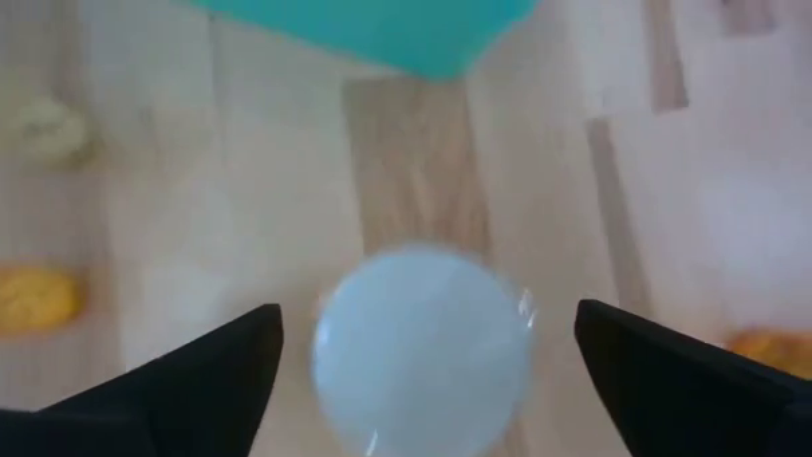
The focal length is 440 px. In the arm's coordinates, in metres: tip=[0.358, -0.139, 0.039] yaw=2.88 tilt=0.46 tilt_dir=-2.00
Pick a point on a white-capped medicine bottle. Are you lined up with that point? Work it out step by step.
White-capped medicine bottle: at (422, 355)
Spot straight below the gripper: (427, 321)
Error right in the image ~ -0.002 m
Error up in the image ~ -0.008 m
Image right, in the arm's axes = (cos(yaw), sin(yaw)) = (cos(2.88), sin(2.88)) = (-0.966, 0.259)
Image up, in the arm's axes = (-sin(yaw), cos(yaw)) = (-0.259, -0.966)
Move = error right * image right + error up * image up = -0.002 * (-0.966, 0.259) + (-0.008) * (-0.259, -0.966) = (0.004, 0.007) m
Goal = tip + move = (0.358, -0.139) + (0.004, 0.007) = (0.362, -0.132) m
Distance to move = sqrt(0.004**2 + 0.007**2) = 0.008 m
Lined up (within 0.02 m)? 0.008 < 0.02, so yes
